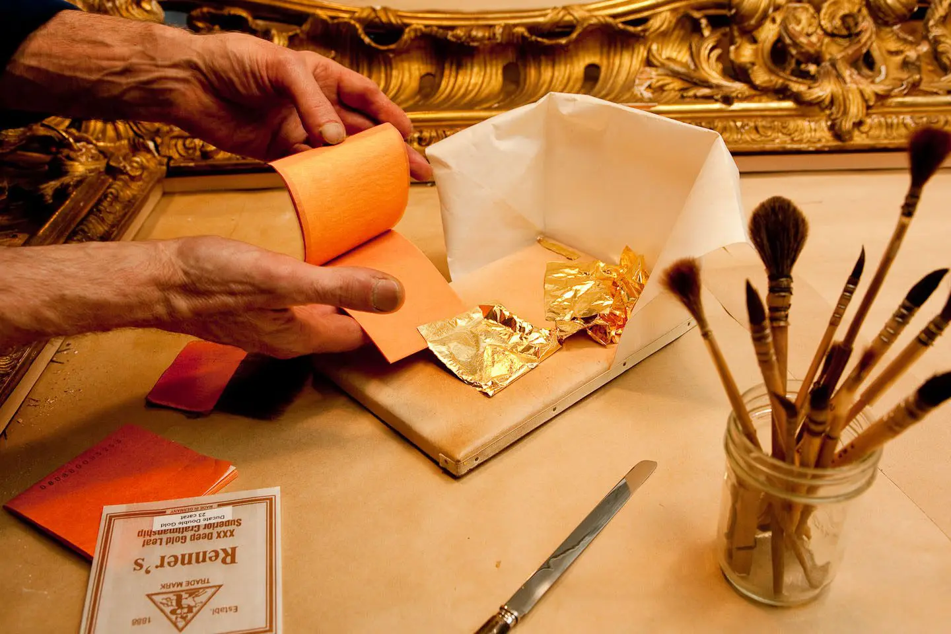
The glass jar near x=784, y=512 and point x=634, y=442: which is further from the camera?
point x=634, y=442
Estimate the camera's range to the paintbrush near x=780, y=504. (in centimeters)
51.7
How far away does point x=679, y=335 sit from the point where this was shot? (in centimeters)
77.6
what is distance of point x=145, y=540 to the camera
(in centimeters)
59.8
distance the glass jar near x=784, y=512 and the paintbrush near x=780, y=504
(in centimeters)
0.6
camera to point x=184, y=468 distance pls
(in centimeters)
65.3
